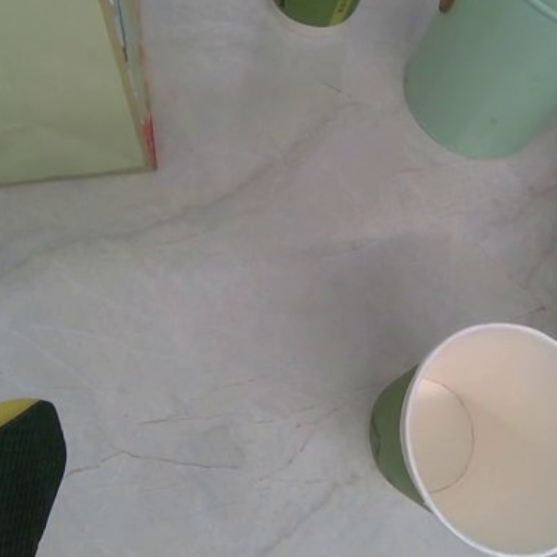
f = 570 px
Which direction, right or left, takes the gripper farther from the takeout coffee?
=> Left.
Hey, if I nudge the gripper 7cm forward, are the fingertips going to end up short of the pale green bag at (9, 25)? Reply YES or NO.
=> YES.
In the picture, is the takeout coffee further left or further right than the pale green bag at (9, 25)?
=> Right.
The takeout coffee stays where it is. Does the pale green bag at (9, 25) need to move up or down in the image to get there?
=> Down.
